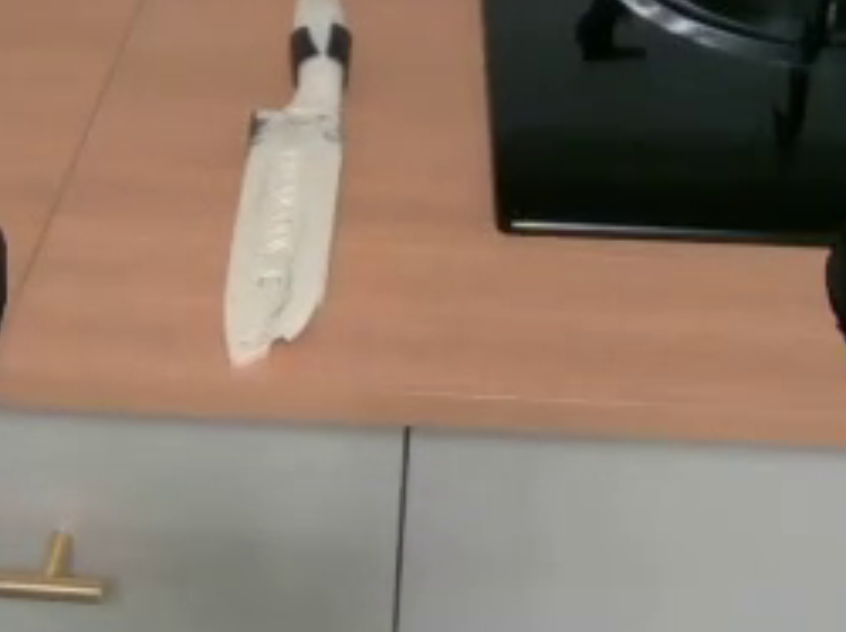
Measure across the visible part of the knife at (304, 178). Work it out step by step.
Actual size ≈ 4.1 cm
Opposite edges: (246, 172), (340, 183)
Apparent size = √((340 − 246)² + (183 − 172)²) = 95 px
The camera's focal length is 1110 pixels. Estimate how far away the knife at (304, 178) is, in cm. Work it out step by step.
Depth = focal length × actual size / apparent size = 1110 × 4.1 / 95 = 47.9 cm
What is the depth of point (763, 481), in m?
0.417
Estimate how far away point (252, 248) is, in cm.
43.7
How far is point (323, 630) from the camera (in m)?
0.536
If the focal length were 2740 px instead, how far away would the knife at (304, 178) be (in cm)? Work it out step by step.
Depth = focal length × actual size / apparent size = 2740 × 4.1 / 95 = 118.3 cm
